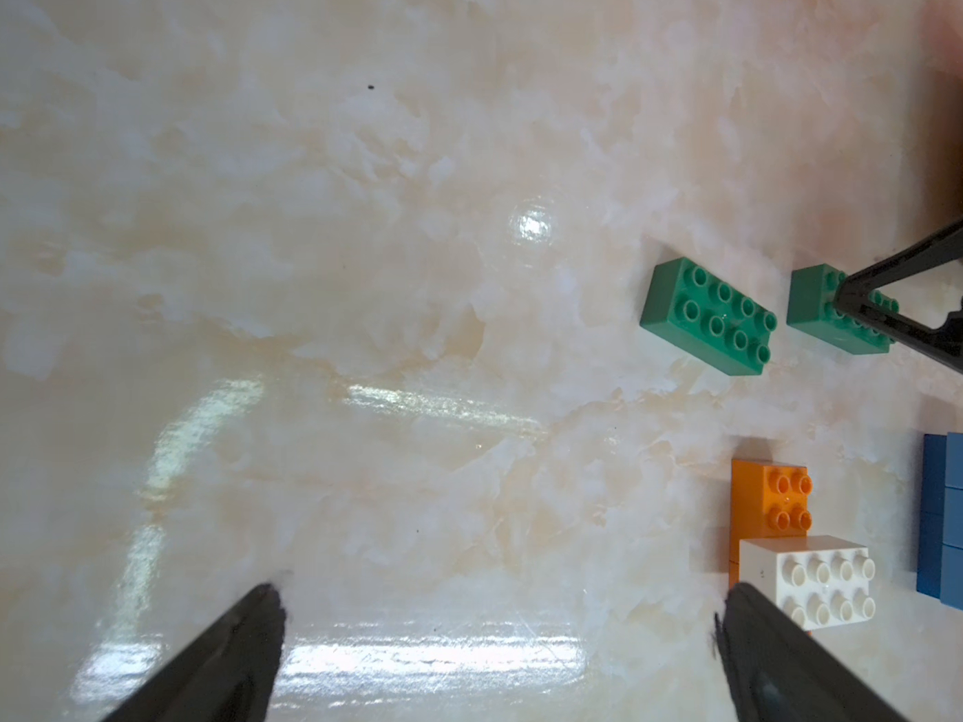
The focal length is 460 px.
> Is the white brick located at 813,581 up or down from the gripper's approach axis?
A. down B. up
A.
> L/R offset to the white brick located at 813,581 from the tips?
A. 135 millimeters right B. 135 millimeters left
A.
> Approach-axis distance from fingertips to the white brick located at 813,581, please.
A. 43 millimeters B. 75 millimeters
B.
